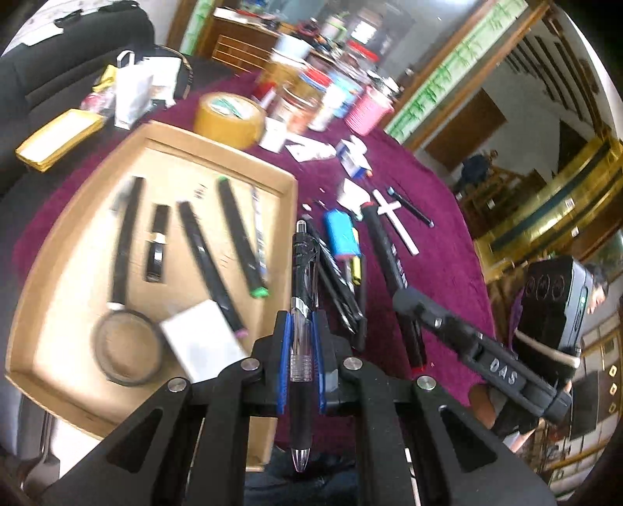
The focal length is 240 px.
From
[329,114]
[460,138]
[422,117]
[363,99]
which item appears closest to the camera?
[329,114]

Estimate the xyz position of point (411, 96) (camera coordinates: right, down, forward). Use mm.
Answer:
(642, -916, 1048)

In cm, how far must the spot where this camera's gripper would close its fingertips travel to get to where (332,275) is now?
14.7

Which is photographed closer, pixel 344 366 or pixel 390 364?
pixel 344 366

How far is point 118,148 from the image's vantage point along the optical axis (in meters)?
0.177

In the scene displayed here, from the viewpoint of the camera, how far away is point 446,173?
399.9 cm

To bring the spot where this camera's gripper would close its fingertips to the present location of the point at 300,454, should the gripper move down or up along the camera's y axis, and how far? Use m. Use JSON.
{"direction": "down", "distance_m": 0.064}

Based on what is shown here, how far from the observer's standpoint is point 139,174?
8.57 inches

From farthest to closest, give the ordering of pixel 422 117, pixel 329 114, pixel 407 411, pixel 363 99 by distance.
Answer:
pixel 422 117 > pixel 363 99 > pixel 329 114 > pixel 407 411

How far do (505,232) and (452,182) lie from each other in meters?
2.574

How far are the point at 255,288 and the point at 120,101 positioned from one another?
0.879 m

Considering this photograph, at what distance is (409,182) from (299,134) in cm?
37.0

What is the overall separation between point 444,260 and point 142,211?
573mm

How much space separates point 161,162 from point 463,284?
64.0 centimetres

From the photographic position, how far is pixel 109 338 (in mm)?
132

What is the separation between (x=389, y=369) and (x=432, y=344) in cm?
11.9

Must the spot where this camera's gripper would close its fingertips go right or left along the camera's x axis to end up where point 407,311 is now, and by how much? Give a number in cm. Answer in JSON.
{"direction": "right", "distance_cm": 7.6}

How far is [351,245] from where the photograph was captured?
0.302m

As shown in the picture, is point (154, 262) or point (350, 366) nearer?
point (350, 366)

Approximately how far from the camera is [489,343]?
0.098 meters

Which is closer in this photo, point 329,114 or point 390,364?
point 390,364

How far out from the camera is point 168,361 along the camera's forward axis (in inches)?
5.97

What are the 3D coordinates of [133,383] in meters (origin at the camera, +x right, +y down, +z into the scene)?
(-0.115, 0.089, 0.118)

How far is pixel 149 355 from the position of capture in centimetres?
14.4

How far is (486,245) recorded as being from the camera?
6.267ft

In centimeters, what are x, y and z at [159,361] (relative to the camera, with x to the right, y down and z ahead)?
(-9.9, 7.5, 13.6)

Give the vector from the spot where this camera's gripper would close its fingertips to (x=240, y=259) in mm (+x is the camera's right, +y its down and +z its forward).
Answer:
(-57, -32, 96)
